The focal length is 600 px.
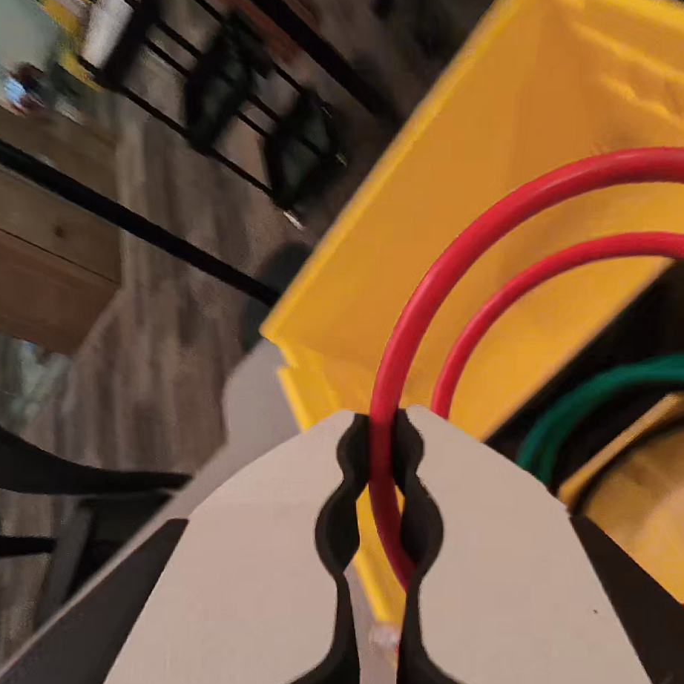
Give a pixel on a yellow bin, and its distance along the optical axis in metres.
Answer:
[440, 186], 0.323 metres

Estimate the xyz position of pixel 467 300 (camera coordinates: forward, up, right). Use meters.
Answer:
(0.368, 0.019, 0.077)

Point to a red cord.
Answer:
(648,248)

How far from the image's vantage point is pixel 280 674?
0.06 m

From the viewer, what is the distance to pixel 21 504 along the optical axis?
3396mm

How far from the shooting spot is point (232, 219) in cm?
254.0

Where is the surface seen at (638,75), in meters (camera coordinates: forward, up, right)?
(0.268, 0.104, 0.123)

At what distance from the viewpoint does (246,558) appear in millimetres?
82

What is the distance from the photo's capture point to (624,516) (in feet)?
0.83

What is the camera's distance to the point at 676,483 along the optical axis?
243mm

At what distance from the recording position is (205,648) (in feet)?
0.22

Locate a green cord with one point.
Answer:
[664, 371]

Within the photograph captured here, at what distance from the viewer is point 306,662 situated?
0.07 m
